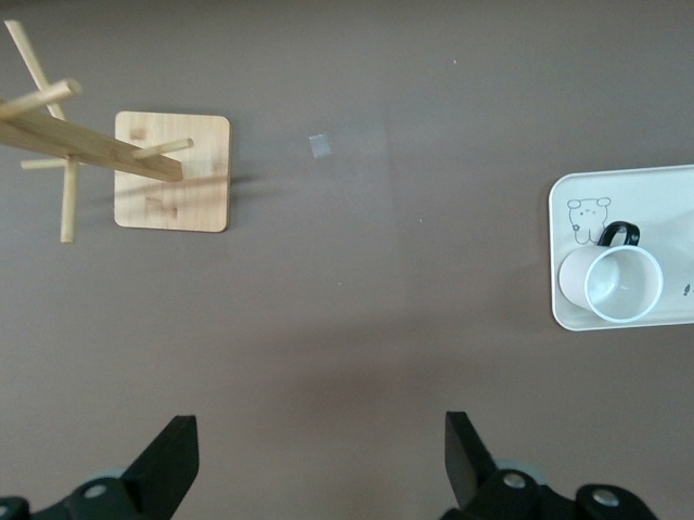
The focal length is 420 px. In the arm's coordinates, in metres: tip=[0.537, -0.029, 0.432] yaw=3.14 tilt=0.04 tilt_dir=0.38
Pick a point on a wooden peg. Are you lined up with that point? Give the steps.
Wooden peg: at (63, 89)
Going straight down, the gripper lands at: (356, 275)
Error right in the image ~ -0.169 m
Error up in the image ~ 0.165 m
Image right, in the arm's axes = (cos(yaw), sin(yaw)) = (cos(3.14), sin(3.14)) = (-1.000, 0.002)
Image up, in the arm's axes = (-sin(yaw), cos(yaw)) = (-0.002, -1.000)
Move = error right * image right + error up * image up = -0.169 * (-1.000, 0.002) + 0.165 * (-0.002, -1.000) = (0.169, -0.165) m
Goal = tip + move = (0.537, -0.029) + (0.169, -0.165) = (0.706, -0.194) m
Length of the move = sqrt(0.169**2 + (-0.165)**2) = 0.236 m
Lined up (within 0.02 m)? 0.236 >= 0.02, so no
